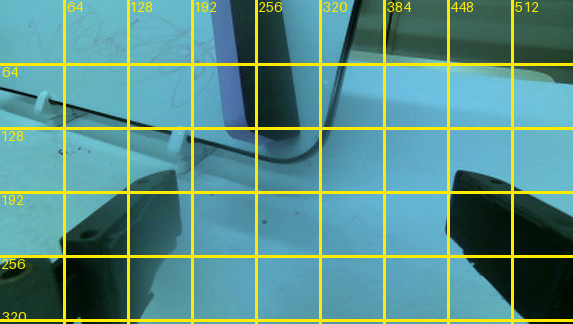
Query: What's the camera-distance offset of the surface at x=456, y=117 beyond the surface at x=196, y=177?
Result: 57 millimeters
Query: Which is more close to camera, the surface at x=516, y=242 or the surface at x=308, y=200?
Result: The surface at x=516, y=242
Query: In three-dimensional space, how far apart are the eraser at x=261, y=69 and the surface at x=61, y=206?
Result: 173 millimeters
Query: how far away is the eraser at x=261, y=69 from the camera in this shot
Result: 150 millimeters
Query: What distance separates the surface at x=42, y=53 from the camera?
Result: 285 millimeters
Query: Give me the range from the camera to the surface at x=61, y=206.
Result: 203 millimeters
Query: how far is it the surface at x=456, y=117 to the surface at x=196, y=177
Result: 244 millimeters
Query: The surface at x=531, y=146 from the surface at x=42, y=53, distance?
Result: 452 millimeters
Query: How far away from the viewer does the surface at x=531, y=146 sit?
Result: 240 millimeters
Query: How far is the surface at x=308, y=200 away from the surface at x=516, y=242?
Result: 138 millimeters
